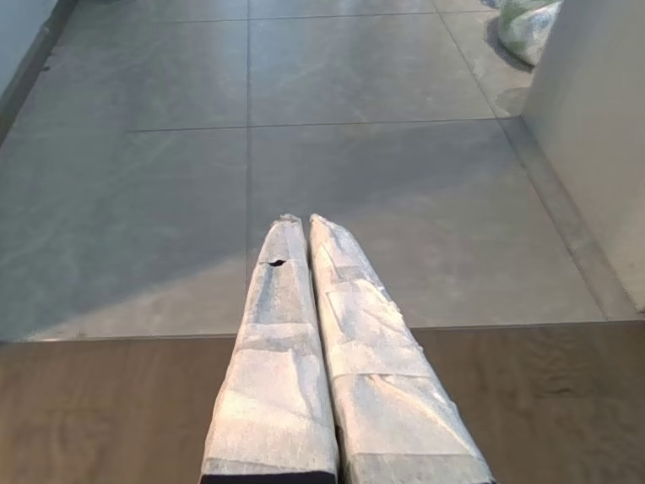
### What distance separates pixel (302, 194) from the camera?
118.2 cm

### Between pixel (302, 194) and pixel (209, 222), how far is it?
21.0 cm

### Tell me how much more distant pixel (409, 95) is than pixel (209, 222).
38.1 cm

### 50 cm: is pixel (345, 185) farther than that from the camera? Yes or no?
Yes

